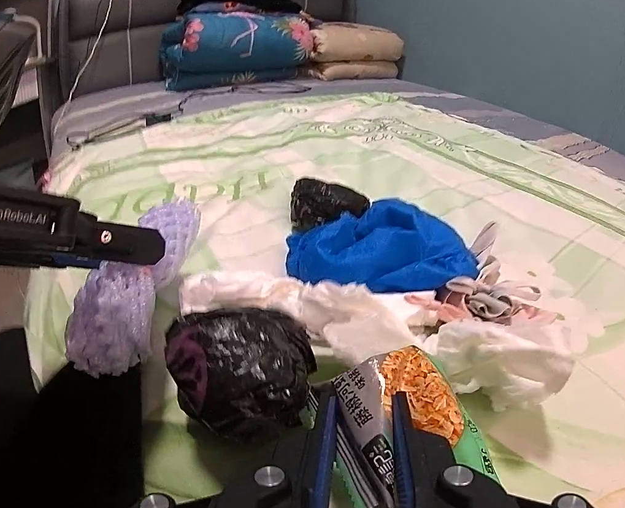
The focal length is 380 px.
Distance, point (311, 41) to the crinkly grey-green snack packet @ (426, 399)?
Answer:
1.79 m.
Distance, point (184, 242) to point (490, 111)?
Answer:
1.56 m.
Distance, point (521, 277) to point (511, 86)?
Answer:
1.72 m.
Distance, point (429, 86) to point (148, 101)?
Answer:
1.48 m.
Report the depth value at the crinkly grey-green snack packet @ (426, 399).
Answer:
0.11 m.
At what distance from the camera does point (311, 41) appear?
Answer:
1.57 m.
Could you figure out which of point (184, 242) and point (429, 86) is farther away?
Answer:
Point (429, 86).
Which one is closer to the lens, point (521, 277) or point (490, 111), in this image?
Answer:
Point (521, 277).
